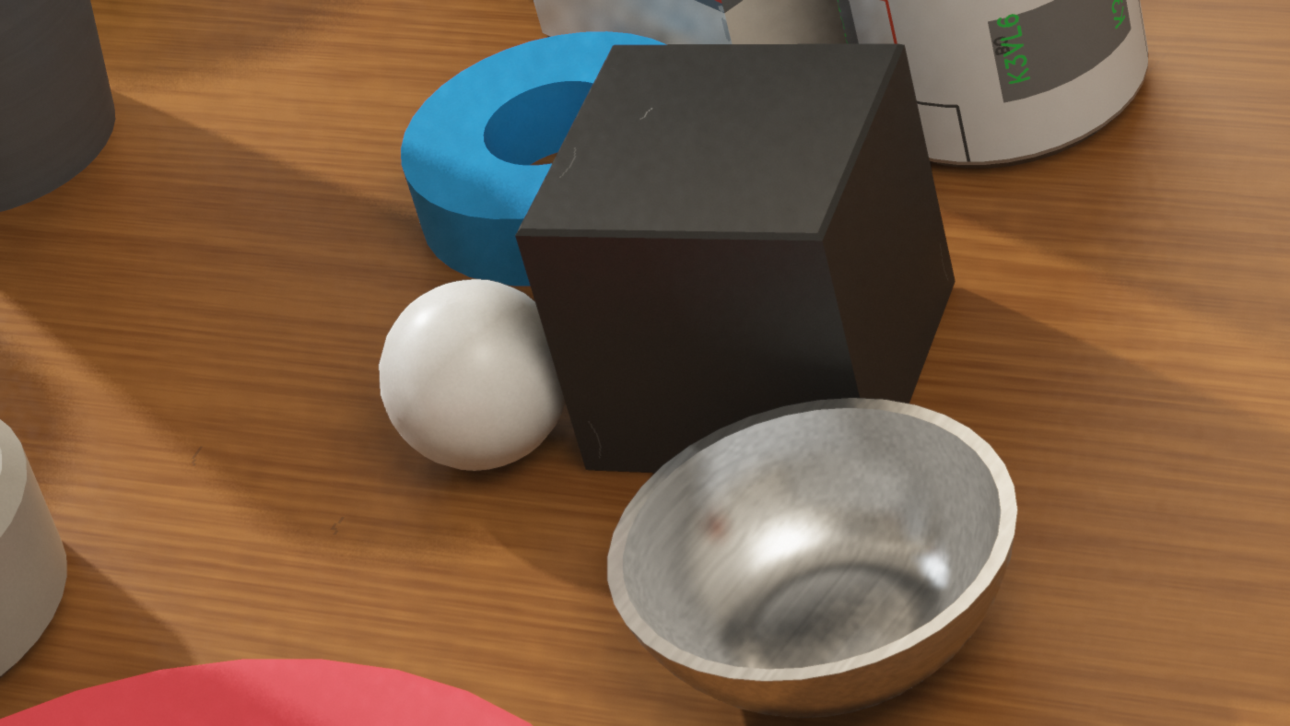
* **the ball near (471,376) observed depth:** 78.0 cm
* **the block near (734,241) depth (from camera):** 74.3 cm
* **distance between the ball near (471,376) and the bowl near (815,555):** 8.1 cm
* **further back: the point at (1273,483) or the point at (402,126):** The point at (402,126)
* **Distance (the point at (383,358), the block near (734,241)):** 9.0 cm
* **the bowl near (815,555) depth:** 75.6 cm
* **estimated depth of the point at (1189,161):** 83.6 cm
